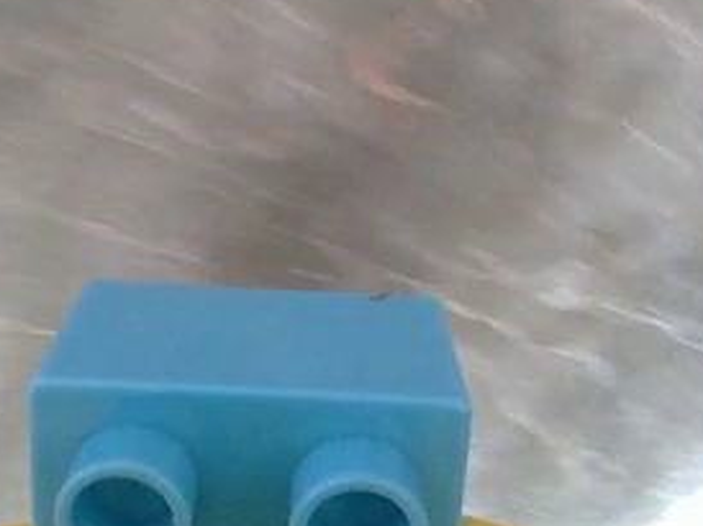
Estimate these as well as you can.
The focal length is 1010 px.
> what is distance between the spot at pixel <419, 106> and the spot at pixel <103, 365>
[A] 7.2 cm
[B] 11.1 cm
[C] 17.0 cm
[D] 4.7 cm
A
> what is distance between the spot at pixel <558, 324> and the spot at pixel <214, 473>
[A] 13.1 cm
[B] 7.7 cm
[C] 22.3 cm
B
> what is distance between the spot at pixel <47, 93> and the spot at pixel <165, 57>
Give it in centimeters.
1.8 cm
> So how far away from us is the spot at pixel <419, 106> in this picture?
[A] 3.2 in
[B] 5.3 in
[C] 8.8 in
B
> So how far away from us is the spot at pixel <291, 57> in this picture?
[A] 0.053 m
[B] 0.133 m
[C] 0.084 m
B
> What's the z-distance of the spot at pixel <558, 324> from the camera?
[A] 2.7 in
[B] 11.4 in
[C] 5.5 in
C
